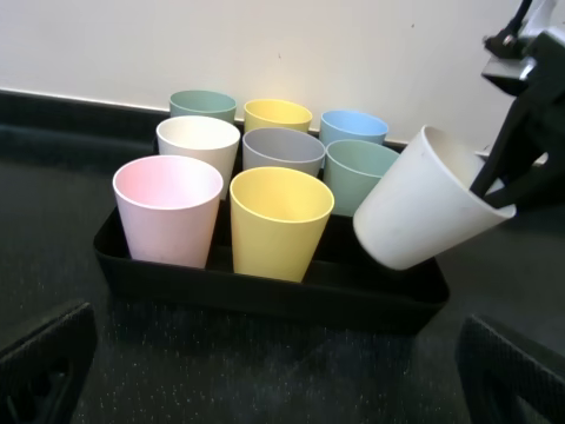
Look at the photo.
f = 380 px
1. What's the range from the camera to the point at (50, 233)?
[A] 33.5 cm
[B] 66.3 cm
[A] 33.5 cm
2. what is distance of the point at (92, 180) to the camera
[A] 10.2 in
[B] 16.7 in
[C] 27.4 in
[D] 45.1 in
[B] 16.7 in
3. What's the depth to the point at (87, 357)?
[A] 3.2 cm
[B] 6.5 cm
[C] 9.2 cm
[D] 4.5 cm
[C] 9.2 cm
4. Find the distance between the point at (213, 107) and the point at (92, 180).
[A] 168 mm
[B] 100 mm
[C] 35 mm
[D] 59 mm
[A] 168 mm
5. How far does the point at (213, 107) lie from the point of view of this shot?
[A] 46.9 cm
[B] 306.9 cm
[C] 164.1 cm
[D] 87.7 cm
[A] 46.9 cm
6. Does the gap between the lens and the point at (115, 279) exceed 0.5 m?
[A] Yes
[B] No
[B] No
